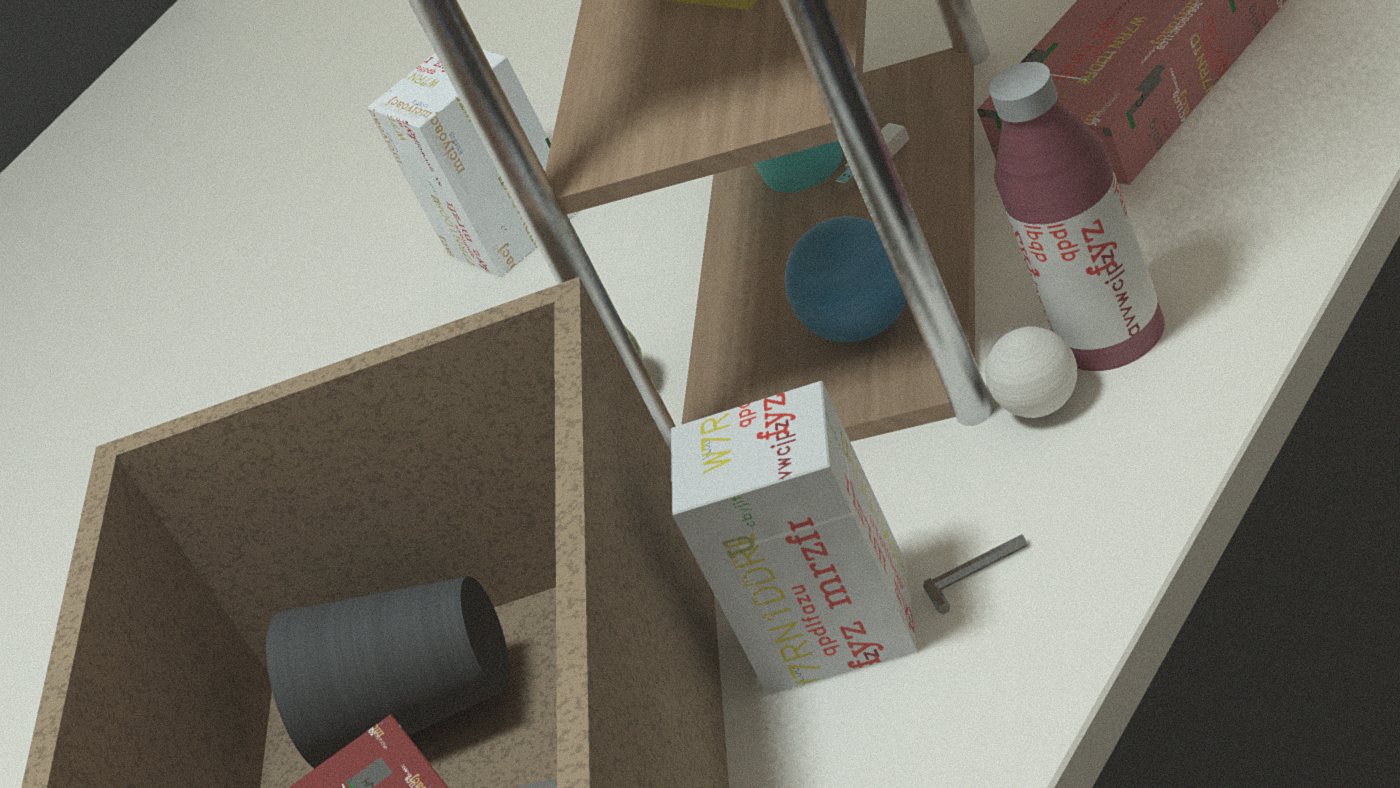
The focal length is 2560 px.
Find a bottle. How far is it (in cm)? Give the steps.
Pixel: (1072, 224)
Endpoints: (1015, 235), (1121, 195)
Size in pixels = sqrt((1121 - 1015)^2 + (235 - 195)^2) = 113 px
Real size ≈ 5.5 cm
Distance = focal length * real size / size in pixels = 2560 * 5.5 / 113 = 124.6 cm
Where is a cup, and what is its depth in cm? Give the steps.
Pixel: (383, 662)
Endpoints: (274, 698), (498, 619)
Size in pixels = sqrt((498 - 274)^2 + (698 - 619)^2) = 238 px
Real size ≈ 11.6 cm
Distance = focal length * real size / size in pixels = 2560 * 11.6 / 238 = 124.8 cm
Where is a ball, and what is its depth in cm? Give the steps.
Pixel: (843, 281)
Endpoints: (815, 225), (864, 339)
Size in pixels = sqrt((864 - 815)^2 + (339 - 225)^2) = 124 px
Real size ≈ 6.5 cm
Distance = focal length * real size / size in pixels = 2560 * 6.5 / 124 = 134.2 cm
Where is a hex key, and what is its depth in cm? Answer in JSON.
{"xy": [968, 570], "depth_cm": 121.4}
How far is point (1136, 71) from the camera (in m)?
1.407
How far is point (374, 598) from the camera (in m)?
1.247
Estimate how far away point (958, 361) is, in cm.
127.3
